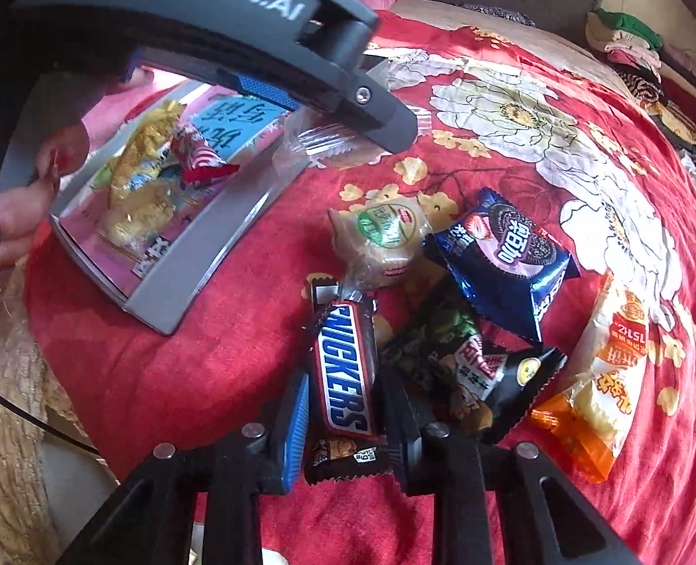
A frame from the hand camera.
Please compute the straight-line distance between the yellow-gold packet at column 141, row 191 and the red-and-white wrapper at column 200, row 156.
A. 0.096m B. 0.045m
B
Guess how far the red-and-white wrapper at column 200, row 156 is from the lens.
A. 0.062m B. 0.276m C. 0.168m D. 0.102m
C
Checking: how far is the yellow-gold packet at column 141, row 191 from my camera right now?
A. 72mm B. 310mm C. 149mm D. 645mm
C
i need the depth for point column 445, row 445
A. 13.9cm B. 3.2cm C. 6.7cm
C
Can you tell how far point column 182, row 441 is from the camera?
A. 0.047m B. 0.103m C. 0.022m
B
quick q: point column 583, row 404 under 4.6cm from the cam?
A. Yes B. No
B
